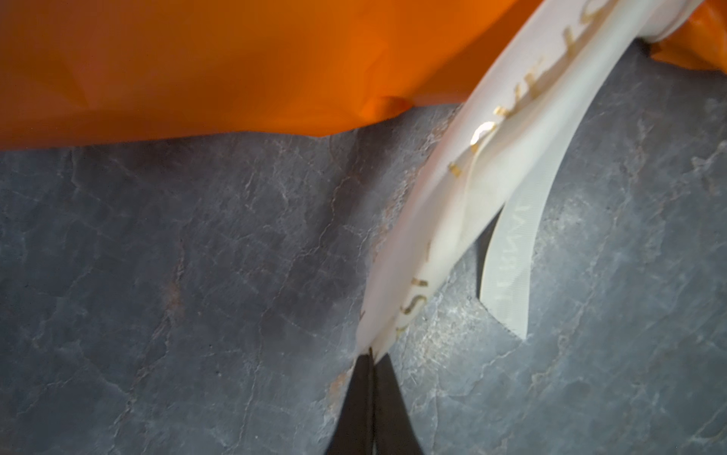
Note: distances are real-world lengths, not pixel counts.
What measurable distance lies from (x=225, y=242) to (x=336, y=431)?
106 millimetres

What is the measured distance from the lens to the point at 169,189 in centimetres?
13.3

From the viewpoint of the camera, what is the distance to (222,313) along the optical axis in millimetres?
139

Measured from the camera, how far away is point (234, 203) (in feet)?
0.435

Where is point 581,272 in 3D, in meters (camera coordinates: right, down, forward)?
(0.109, 0.023, 0.131)

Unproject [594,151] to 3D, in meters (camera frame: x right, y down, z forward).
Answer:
(0.110, -0.033, 0.125)

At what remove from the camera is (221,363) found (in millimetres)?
142

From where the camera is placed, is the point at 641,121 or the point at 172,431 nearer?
the point at 641,121

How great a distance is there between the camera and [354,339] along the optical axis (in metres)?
0.138

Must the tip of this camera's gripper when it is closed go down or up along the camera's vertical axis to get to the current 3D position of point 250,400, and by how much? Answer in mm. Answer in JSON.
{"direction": "down", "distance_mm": 42}

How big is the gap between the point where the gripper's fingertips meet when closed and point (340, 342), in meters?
0.047

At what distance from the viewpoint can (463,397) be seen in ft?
0.457

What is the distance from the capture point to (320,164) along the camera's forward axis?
0.424 feet

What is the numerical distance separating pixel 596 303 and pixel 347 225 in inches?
5.28

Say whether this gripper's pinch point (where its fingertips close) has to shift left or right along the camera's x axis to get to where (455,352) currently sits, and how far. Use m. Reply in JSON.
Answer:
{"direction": "right", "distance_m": 0.048}

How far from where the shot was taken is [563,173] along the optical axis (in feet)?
0.414

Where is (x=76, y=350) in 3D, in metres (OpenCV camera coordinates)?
(-0.164, 0.066, 0.144)

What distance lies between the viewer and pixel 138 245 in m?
0.137

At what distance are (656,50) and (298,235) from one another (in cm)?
18.6

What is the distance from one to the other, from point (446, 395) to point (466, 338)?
0.105 ft

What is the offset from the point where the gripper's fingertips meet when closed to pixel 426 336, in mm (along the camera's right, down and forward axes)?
(32, 5, 42)

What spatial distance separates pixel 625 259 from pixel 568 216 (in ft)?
0.119

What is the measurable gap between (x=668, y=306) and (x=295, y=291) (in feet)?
0.634
